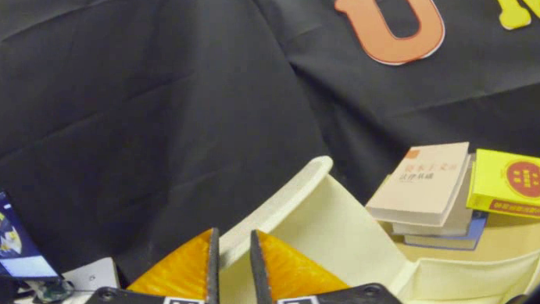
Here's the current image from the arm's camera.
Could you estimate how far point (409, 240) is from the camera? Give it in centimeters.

Around 45.9 centimeters.

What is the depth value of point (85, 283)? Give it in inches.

Around 26.4 inches.

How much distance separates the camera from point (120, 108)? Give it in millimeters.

Around 658 millimeters.

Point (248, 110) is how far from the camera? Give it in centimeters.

Around 83.0 centimeters.

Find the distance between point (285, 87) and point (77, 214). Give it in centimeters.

Around 91.2 centimeters.

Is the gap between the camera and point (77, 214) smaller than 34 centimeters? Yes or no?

No.

